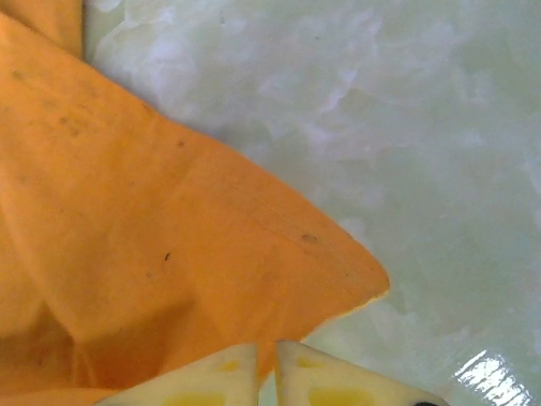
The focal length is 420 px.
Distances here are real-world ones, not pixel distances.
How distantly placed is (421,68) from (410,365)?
11.8 centimetres

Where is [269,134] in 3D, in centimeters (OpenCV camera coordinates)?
(-0.1, -2.9, 17.9)

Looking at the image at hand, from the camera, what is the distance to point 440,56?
174 millimetres

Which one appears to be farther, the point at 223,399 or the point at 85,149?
the point at 85,149

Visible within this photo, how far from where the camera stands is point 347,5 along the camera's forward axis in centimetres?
18.4

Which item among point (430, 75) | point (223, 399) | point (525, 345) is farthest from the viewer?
point (430, 75)

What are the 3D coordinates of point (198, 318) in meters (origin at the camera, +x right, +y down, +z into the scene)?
(-0.027, 0.044, 0.159)

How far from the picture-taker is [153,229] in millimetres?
169

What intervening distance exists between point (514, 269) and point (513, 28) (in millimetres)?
98

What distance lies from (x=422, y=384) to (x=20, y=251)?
16.3 centimetres

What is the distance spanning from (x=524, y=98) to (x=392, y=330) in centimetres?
10.5

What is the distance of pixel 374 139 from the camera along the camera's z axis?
0.172 metres

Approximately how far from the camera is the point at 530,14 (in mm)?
171

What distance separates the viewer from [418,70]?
174 millimetres

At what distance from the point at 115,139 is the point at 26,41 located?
0.060 meters

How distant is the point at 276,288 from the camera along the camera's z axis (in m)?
0.156

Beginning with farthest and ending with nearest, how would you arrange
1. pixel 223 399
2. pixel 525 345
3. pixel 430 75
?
pixel 430 75 → pixel 525 345 → pixel 223 399

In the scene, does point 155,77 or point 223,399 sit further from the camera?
point 155,77

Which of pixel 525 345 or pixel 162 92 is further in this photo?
pixel 162 92

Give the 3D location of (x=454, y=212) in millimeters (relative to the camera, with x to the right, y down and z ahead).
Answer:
(71, 4, 162)

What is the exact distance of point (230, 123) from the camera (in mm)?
182

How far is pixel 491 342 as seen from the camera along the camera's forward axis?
0.503 feet

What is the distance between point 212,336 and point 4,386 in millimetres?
91
